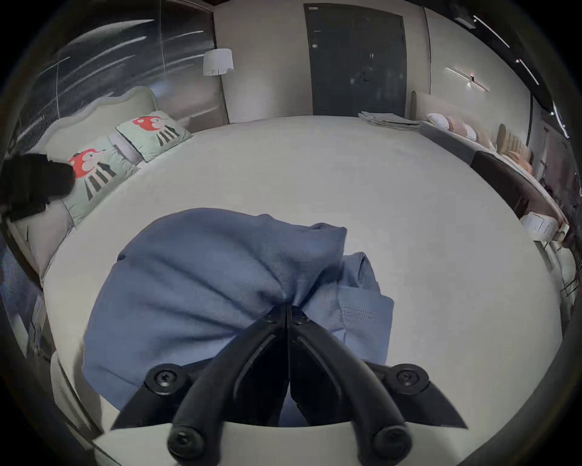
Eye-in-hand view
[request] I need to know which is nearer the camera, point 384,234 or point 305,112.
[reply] point 384,234
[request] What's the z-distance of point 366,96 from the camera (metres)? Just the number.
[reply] 1.84
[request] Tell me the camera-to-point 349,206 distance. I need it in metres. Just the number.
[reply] 0.22
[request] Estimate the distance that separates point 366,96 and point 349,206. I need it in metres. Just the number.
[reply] 2.74
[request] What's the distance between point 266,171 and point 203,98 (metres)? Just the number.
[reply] 2.39
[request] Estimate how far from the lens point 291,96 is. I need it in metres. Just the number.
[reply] 2.00
